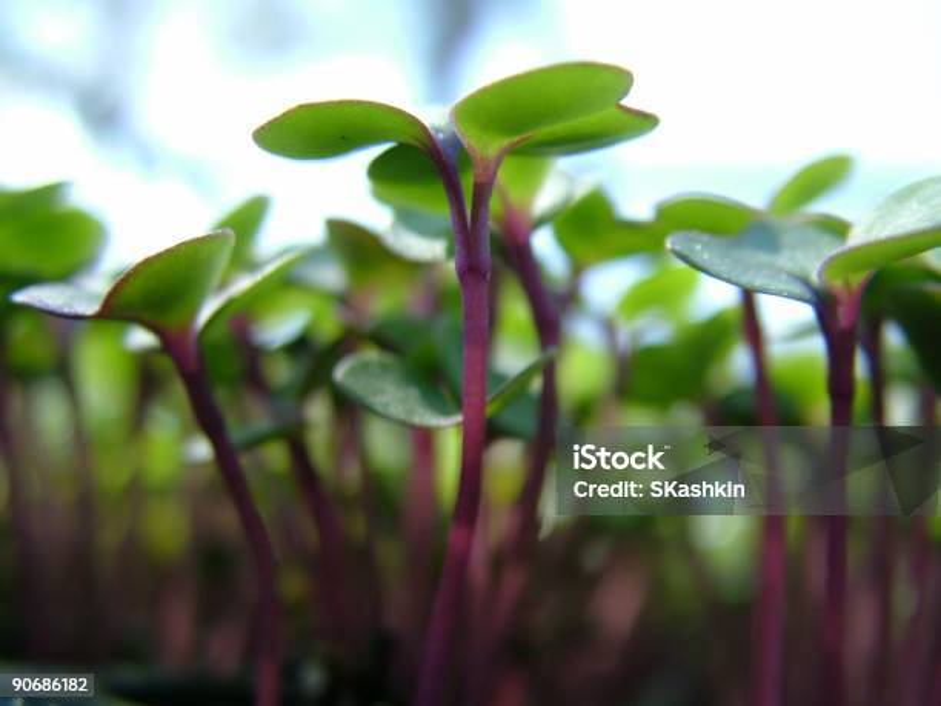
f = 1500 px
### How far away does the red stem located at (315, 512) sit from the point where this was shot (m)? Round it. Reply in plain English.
Close to 0.12 metres.

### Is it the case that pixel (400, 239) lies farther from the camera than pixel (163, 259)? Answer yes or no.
Yes.

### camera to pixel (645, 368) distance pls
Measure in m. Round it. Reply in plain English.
It's 0.14 metres away.

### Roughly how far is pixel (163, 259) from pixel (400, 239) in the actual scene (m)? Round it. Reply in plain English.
Close to 0.03 metres.

